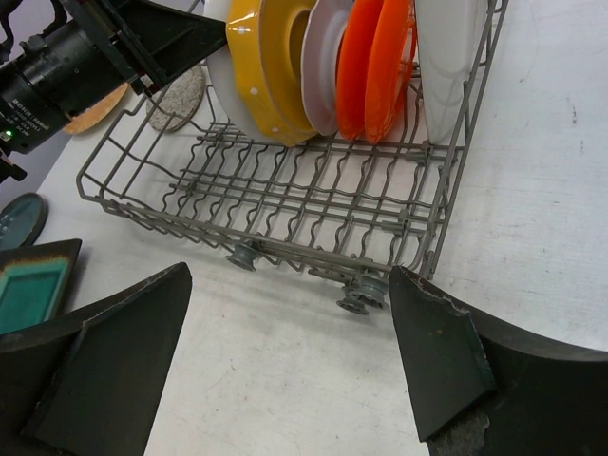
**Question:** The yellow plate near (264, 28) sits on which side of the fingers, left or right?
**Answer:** I'd say left.

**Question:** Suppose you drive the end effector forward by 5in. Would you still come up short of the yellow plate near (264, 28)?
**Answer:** yep

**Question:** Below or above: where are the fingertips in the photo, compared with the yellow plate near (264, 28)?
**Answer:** The fingertips appear below the yellow plate near (264, 28) in the photo.

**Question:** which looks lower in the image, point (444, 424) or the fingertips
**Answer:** In the image, point (444, 424) appears lower than the fingertips.

